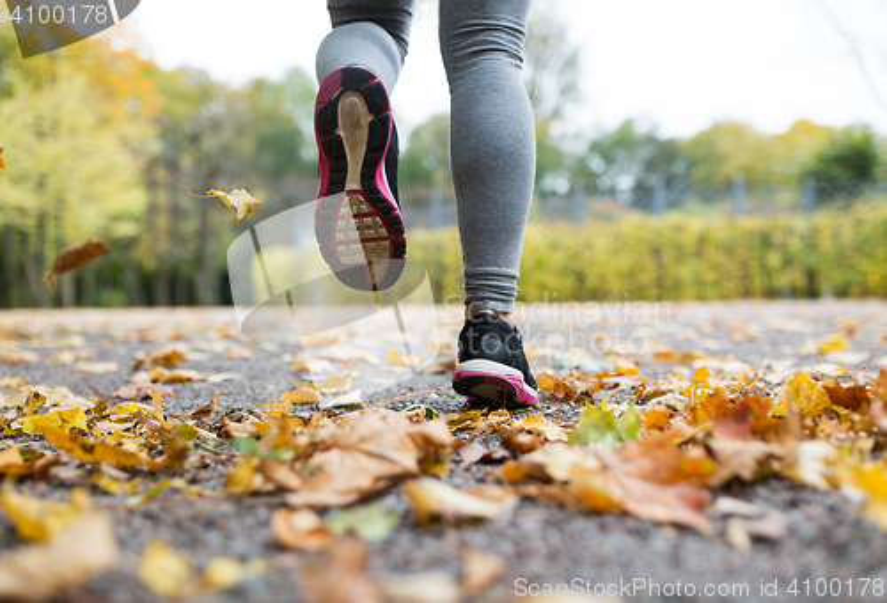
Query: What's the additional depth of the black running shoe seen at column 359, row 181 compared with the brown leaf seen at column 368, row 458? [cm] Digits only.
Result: 26
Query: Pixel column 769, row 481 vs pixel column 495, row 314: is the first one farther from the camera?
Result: no
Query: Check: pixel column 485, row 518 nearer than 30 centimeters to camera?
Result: no
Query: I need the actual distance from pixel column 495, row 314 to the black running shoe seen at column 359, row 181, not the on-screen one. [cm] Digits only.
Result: 23
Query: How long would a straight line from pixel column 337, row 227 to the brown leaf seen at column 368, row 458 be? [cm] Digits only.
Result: 37
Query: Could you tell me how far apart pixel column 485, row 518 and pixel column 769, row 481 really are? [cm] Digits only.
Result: 24
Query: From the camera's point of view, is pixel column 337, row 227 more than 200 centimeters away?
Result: no
